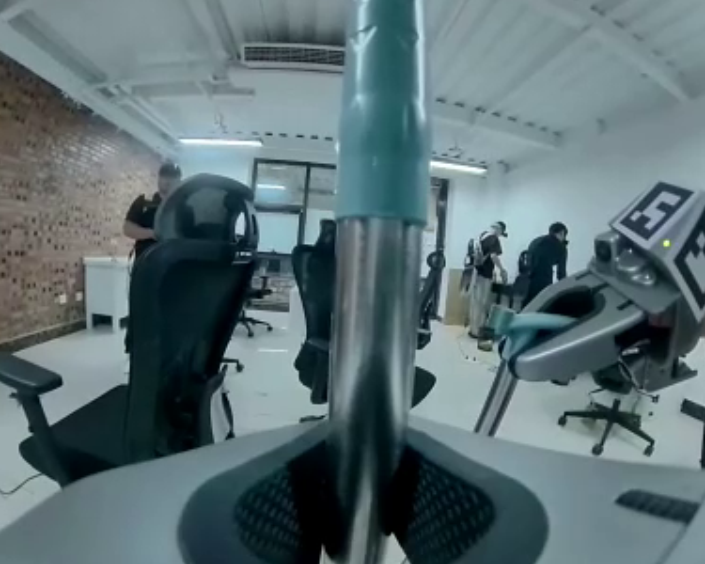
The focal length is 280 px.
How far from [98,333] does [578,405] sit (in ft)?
15.250

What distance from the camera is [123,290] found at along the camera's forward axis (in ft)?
8.823

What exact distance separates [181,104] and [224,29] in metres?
1.526

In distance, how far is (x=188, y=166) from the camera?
13.380ft

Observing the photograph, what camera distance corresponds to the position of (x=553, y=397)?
2.039 m

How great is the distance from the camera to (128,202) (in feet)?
10.185

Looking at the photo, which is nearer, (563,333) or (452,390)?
(563,333)

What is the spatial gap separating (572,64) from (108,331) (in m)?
5.338

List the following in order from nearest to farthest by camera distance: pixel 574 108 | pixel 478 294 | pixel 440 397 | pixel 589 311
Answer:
pixel 589 311, pixel 440 397, pixel 574 108, pixel 478 294

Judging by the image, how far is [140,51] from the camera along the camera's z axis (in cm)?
188.1

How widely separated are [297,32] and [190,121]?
240.9 cm

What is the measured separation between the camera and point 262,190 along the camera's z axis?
14.775 feet

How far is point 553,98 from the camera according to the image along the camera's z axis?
7.762 ft

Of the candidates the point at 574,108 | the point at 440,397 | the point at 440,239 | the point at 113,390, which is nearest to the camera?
the point at 113,390

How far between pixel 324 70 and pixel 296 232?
2.826 meters

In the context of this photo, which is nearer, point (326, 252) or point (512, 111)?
point (326, 252)

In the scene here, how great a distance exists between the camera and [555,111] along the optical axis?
261.0 centimetres

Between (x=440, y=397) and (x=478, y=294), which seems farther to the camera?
(x=478, y=294)

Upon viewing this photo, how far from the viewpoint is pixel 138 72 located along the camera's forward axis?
205.9 cm

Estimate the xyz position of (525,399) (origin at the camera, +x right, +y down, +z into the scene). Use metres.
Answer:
(1.424, 0.975, 2.039)

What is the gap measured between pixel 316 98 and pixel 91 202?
9.321ft

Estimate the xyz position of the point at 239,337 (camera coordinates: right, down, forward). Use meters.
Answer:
(-1.295, 0.641, 3.109)

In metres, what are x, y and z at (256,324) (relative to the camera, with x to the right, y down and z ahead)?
(-1.243, 0.552, 3.561)
